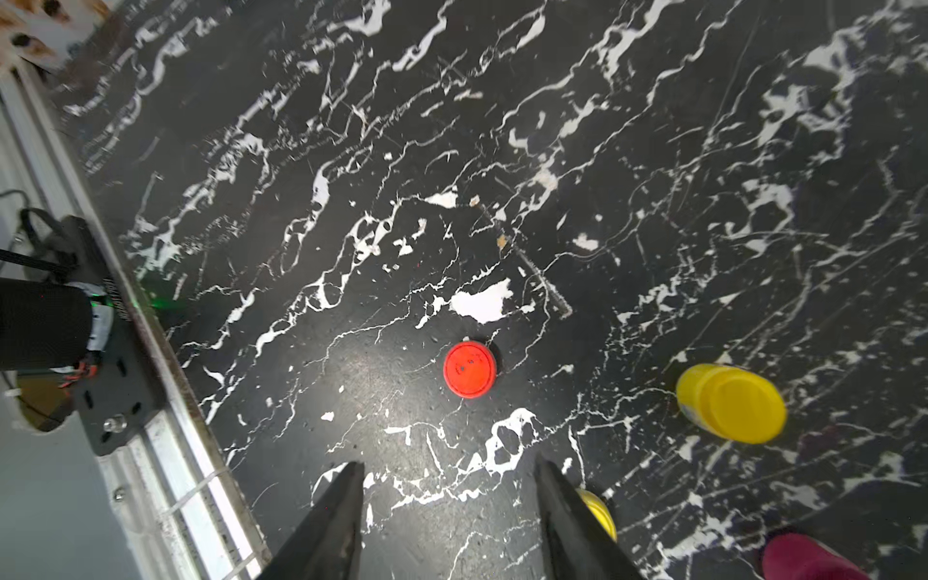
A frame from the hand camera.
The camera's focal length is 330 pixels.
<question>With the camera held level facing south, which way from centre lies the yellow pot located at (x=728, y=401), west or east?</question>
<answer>west</answer>
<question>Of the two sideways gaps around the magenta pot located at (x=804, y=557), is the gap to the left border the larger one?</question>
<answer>yes</answer>
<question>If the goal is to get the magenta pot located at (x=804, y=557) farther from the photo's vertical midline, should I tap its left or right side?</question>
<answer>left</answer>
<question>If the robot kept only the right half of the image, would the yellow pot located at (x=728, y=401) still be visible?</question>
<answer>yes</answer>
